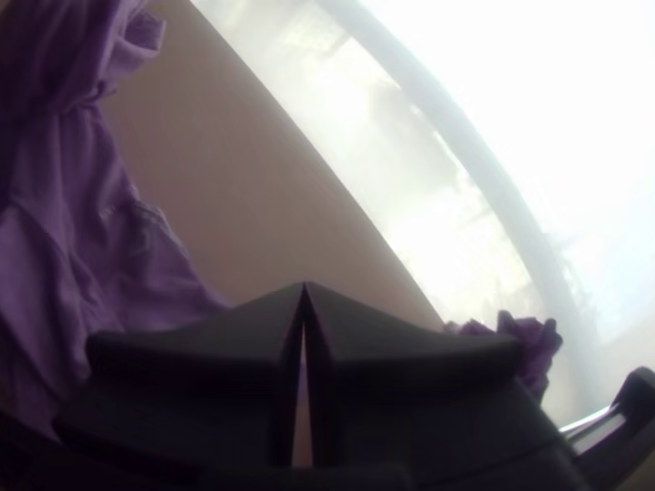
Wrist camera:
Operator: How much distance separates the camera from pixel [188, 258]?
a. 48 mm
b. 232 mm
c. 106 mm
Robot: b.
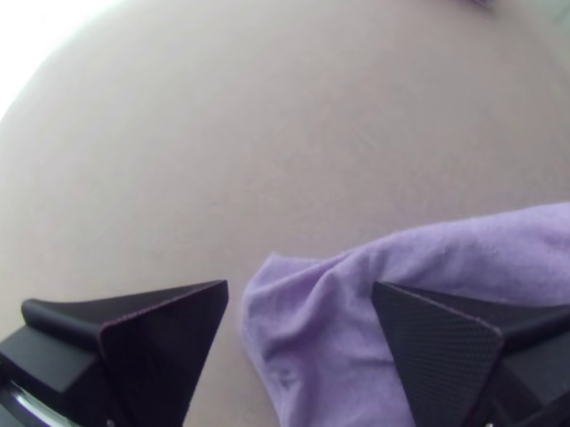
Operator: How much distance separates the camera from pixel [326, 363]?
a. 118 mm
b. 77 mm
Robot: a.
